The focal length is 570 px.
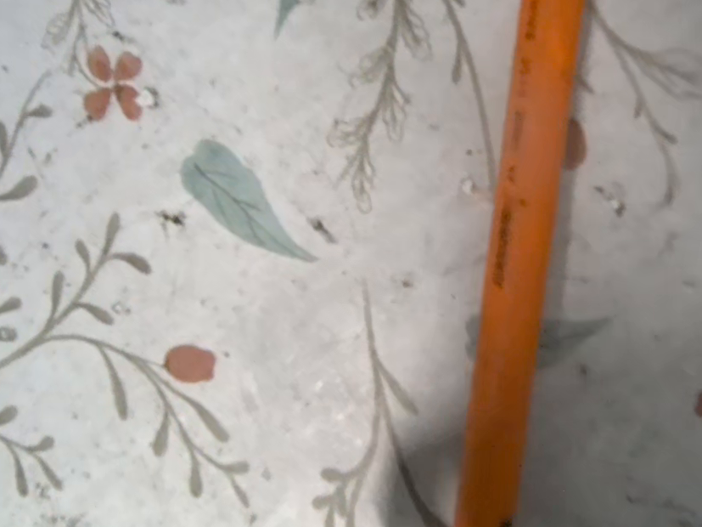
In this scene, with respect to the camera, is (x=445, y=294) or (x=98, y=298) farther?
(x=98, y=298)

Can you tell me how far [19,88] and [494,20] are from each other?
9.9cm

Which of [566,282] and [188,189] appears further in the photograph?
[188,189]

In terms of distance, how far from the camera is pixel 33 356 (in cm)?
13.8

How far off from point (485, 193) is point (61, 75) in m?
0.09

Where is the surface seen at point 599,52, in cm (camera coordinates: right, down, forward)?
(4.3, -3.4, 9.1)

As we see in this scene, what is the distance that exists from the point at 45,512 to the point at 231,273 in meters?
0.07

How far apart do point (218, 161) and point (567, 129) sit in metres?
0.07

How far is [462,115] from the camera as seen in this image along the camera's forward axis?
0.10 m

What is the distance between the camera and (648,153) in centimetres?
8.9

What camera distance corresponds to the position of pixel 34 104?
0.13 metres

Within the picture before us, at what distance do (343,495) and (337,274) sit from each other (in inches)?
1.59

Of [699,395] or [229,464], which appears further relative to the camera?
[229,464]

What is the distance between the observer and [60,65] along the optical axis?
129 mm

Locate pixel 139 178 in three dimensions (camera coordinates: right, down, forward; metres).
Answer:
(-0.041, -0.016, 0.125)

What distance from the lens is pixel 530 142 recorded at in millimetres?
87

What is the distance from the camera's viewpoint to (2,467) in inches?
5.63

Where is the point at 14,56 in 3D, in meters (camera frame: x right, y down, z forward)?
(-0.067, -0.040, 0.133)

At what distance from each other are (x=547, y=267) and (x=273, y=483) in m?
0.07

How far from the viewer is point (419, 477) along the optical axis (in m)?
0.11

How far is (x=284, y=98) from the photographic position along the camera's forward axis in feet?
0.37
